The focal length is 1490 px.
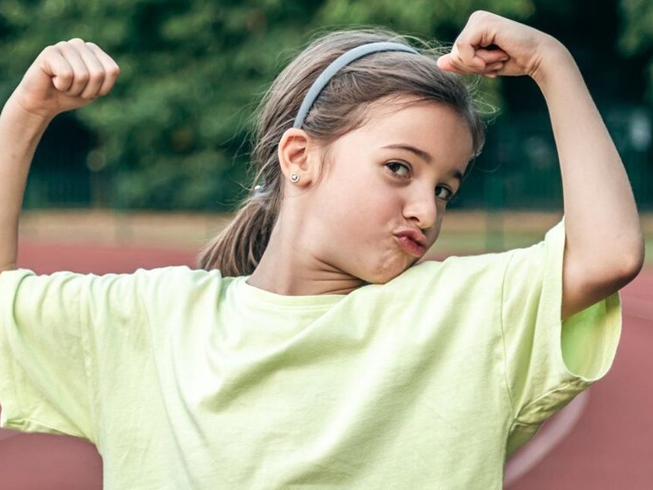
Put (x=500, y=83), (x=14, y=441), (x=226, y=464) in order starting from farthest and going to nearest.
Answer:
(x=500, y=83), (x=14, y=441), (x=226, y=464)

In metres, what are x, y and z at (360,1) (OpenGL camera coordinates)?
(0.61, 4.43, -27.17)

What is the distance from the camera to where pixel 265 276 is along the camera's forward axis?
2300 mm

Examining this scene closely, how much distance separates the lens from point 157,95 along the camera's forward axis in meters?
30.2

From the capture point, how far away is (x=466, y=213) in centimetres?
2681

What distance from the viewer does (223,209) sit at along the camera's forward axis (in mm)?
26730

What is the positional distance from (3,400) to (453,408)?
2.29ft

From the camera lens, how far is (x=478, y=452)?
2.02 meters

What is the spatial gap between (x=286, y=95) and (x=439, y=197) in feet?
1.27

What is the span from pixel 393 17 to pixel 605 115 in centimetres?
506

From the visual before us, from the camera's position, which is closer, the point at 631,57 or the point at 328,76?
the point at 328,76

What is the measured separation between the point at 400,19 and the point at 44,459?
66.0 ft

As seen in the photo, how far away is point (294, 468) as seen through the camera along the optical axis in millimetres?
2015

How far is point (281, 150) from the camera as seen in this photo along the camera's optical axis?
7.48 feet

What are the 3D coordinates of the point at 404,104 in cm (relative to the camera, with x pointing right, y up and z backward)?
(11, 20, -213)

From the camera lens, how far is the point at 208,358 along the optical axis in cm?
215

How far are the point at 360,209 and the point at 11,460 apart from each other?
18.1ft

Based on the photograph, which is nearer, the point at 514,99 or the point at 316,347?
the point at 316,347

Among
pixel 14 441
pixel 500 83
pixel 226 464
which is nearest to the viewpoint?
pixel 226 464

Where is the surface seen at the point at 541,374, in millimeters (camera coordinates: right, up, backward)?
(290, -174, -2015)

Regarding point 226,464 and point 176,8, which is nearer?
point 226,464

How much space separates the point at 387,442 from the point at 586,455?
228 inches

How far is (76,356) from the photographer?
2.21m
